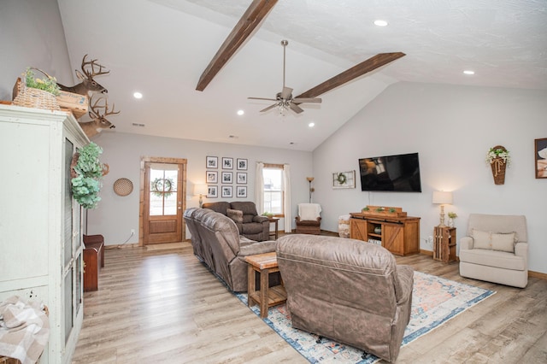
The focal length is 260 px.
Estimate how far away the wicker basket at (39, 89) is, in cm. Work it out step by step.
Opposite edges: (15, 91), (59, 91)
Actual span ≈ 28.1 cm
Span in pixels = 59 - 15 = 44 px
Depth = focal length · actual span / span in pixels = 260 · 28.1 / 44 = 166.0 cm
